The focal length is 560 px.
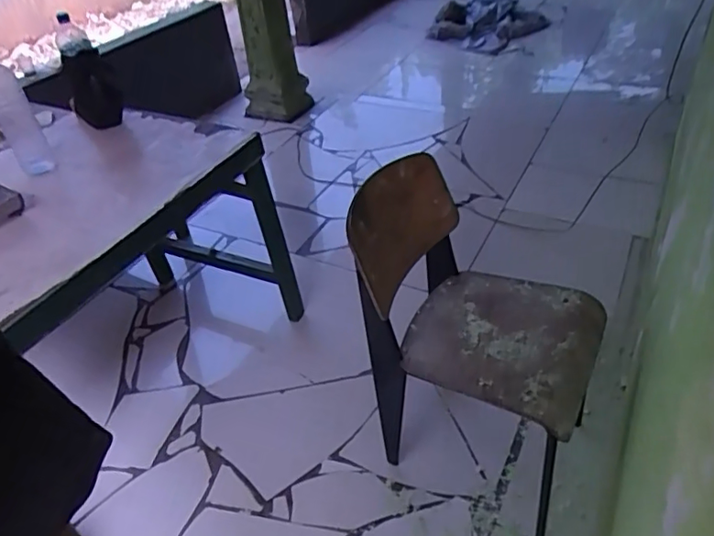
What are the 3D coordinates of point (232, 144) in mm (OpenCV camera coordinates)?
(-343, -339, 1549)

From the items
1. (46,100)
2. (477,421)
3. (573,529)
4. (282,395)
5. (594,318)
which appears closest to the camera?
(594,318)

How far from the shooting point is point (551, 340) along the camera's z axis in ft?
4.246

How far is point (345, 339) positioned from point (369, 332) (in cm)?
78.4

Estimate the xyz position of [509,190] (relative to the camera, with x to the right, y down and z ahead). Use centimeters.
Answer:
(70.7, -36.0, 260.9)

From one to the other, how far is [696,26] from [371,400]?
1887 mm

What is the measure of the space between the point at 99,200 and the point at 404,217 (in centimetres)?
77.8

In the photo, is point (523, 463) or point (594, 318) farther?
point (523, 463)

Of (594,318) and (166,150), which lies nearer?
(594,318)

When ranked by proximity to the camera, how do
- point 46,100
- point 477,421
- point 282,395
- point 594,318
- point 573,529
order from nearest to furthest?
point 594,318, point 573,529, point 477,421, point 282,395, point 46,100

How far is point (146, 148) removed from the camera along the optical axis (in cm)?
161.2

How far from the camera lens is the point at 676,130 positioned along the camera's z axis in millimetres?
2121

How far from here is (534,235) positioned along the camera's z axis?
2.409m

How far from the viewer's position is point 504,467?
1.562m

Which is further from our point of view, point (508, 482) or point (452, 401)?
point (452, 401)

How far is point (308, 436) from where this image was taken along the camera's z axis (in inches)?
70.38

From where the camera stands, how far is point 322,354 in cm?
214.0

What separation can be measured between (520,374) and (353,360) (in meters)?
0.935

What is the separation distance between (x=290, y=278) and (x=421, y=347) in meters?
0.788

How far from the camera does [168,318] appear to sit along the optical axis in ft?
7.056

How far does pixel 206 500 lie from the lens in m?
1.569

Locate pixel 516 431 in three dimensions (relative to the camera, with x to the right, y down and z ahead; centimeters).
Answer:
(45.8, 47.0, 162.5)

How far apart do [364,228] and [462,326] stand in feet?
1.188
